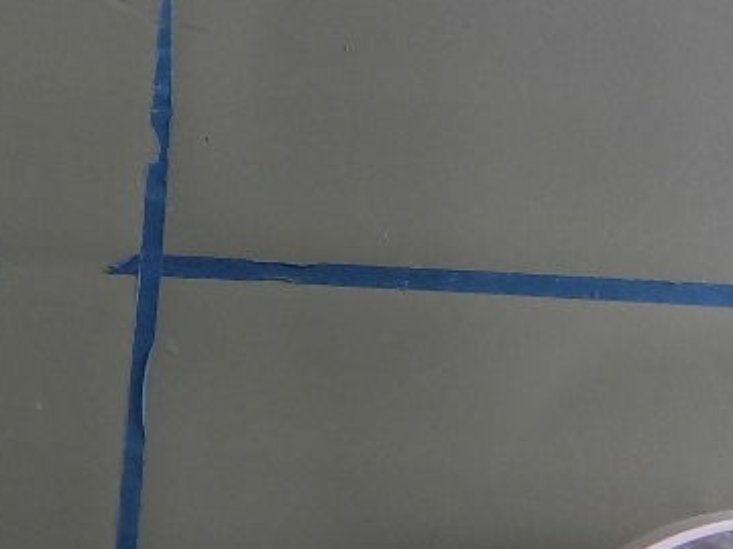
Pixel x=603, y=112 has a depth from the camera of 15.8 inches.
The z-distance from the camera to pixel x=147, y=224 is 17.1 inches.
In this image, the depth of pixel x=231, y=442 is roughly 16.9 inches.
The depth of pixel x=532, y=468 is 16.1 inches.
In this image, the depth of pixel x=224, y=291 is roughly 16.9 inches.
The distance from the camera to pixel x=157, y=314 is 17.1 inches.
